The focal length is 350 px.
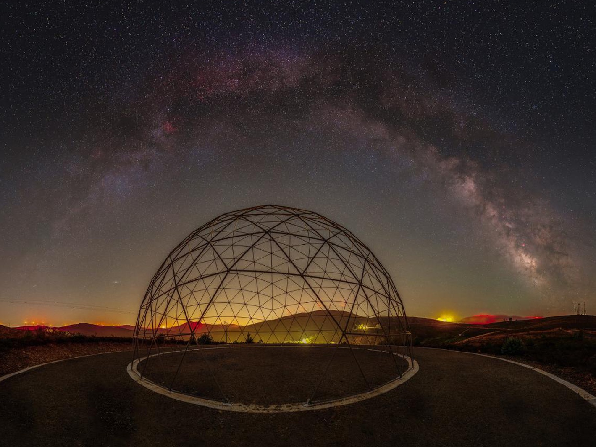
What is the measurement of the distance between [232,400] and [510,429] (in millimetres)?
7009

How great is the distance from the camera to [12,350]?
51.2 ft

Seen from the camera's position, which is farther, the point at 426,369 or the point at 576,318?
the point at 576,318

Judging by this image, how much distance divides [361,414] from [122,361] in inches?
454

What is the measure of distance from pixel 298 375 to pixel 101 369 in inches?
313

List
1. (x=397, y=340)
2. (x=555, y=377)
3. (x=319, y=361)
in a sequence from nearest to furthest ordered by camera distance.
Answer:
(x=555, y=377) < (x=319, y=361) < (x=397, y=340)

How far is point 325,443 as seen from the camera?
766 cm

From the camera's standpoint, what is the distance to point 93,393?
34.1 feet

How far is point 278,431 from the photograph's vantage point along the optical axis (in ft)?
26.8

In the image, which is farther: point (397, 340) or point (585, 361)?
point (397, 340)

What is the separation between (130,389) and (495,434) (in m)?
10.2

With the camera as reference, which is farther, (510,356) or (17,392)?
(510,356)

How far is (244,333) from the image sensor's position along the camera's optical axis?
2831 centimetres

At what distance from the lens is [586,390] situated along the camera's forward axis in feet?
37.7

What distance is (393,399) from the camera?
10343mm

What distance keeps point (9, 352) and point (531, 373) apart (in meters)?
22.0

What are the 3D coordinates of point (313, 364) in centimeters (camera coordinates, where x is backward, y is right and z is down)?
(-1541, 63, 620)

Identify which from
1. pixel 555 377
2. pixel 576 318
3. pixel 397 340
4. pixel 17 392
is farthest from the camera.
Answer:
pixel 576 318

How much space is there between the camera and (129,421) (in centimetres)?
842

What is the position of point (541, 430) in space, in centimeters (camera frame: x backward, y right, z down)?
(-853, 554, 478)

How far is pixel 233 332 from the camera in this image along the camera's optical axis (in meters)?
28.3

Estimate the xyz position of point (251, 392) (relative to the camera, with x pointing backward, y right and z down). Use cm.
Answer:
(-1100, -151, 536)

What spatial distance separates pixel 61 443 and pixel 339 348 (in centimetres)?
1584
